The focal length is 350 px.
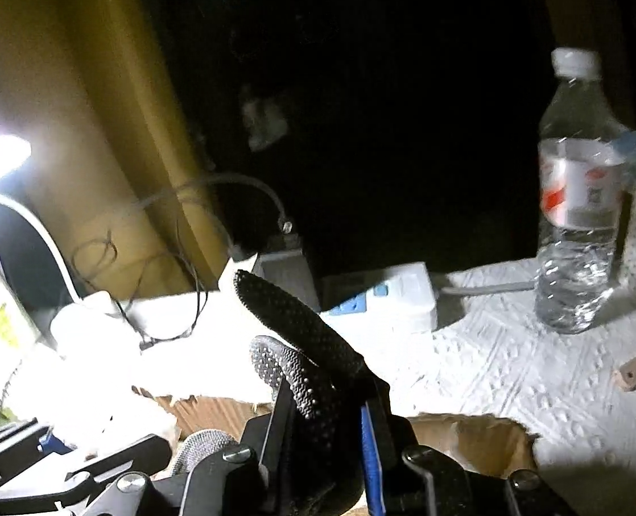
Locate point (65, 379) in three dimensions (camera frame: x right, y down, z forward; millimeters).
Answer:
(-324, 143, 340)

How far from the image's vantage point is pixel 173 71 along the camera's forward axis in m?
0.413

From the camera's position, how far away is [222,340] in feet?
1.137

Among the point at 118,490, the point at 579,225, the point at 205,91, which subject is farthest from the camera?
the point at 205,91

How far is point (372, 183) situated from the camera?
53.1 centimetres

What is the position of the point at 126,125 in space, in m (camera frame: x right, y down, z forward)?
(-0.262, -0.188, 0.408)

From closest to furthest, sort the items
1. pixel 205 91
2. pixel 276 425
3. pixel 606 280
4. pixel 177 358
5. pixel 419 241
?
pixel 276 425
pixel 606 280
pixel 177 358
pixel 205 91
pixel 419 241

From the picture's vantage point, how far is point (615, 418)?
16.2 centimetres

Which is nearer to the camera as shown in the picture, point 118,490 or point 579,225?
point 118,490

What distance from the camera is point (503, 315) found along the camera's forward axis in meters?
0.282

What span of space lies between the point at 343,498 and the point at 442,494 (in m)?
0.044

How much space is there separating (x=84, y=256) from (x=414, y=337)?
46.9 centimetres

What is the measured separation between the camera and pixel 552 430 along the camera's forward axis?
17.9 centimetres

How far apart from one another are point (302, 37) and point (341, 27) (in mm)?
56

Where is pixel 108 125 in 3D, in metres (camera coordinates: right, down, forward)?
(-0.292, -0.194, 0.405)

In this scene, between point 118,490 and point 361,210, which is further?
point 361,210

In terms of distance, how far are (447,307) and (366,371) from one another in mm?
222

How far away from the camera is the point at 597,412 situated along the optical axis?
0.567 feet

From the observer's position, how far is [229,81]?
17.70 inches

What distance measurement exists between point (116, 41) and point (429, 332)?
1.644ft

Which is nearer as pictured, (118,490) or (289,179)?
(118,490)

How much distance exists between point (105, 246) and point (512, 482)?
53.7 centimetres

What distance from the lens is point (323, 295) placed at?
0.320 metres
